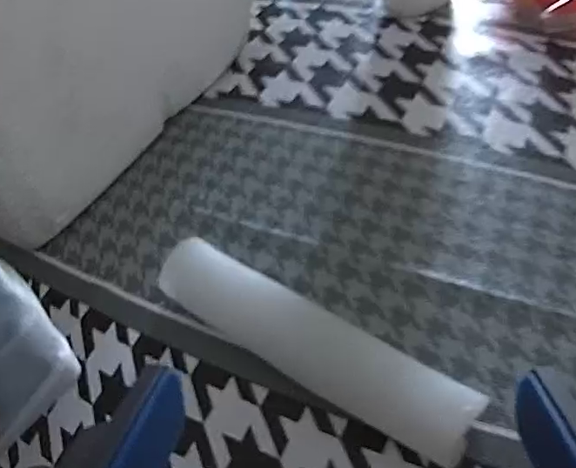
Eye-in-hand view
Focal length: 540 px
further back: the white foam roll at (321, 344) or the spot at (452, 187)	the spot at (452, 187)
further back: the spot at (117, 16) or the spot at (525, 343)	the spot at (117, 16)
further back: the spot at (22, 153) or the spot at (191, 419)	the spot at (22, 153)
further back: the spot at (490, 409) or the large white foam block at (43, 5)	the large white foam block at (43, 5)
further back: the spot at (505, 393) or the houndstooth worktop at (521, 197)	the houndstooth worktop at (521, 197)
the large white foam block at (43, 5) → the white foam roll at (321, 344) length	6 inches
